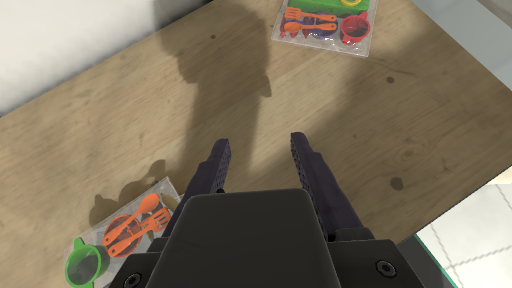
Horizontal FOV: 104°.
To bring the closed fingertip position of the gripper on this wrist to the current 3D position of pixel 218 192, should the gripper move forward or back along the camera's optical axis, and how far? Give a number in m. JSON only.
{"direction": "back", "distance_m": 0.115}

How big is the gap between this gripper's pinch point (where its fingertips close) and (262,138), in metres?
0.07

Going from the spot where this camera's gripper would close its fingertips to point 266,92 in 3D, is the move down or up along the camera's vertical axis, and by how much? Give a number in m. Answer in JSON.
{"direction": "up", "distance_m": 0.066}

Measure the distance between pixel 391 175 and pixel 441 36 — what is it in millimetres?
198

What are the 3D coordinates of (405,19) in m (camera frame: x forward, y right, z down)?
(0.266, 0.199, -0.166)

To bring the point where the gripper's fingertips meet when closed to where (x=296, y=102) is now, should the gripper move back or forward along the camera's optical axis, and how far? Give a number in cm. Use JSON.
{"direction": "forward", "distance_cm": 7.9}

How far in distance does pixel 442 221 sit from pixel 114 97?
4.649ft

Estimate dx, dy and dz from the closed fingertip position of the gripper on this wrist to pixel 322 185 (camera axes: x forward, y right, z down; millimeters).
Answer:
(-71, 29, 20)

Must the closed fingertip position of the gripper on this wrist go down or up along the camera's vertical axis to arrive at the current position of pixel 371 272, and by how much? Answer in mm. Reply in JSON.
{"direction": "down", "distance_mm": 32}

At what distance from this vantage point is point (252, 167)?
232mm

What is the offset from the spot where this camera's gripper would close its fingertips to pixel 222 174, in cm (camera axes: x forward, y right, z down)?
(-3.7, -2.6, 2.0)

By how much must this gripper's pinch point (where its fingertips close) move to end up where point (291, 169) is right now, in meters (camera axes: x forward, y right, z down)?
(0.060, 0.037, 0.029)

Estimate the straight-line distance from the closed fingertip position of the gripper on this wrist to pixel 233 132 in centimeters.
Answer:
8.3

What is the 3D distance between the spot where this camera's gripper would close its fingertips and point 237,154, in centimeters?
7.4

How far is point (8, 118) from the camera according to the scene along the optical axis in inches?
10.71

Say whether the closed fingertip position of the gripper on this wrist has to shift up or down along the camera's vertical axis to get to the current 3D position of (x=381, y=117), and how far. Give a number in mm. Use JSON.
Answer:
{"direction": "up", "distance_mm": 32}

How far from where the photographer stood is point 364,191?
0.22 m

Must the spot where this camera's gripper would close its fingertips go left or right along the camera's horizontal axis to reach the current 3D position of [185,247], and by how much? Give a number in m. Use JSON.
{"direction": "left", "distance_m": 0.017}

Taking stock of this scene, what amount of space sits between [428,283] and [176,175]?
1.01m

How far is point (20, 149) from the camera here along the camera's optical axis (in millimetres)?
259
